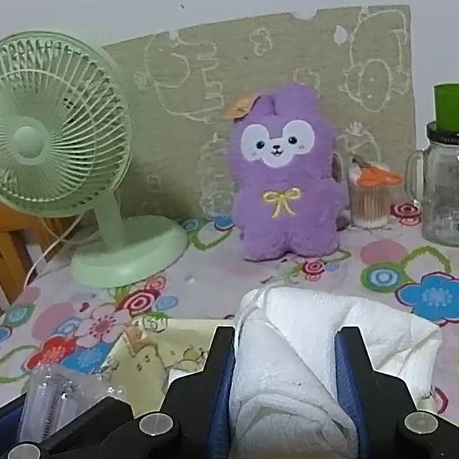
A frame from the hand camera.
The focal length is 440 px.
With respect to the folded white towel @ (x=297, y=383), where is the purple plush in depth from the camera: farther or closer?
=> Farther.
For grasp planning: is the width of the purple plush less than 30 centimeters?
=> Yes.
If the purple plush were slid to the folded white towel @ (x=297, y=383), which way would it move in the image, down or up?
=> Down.
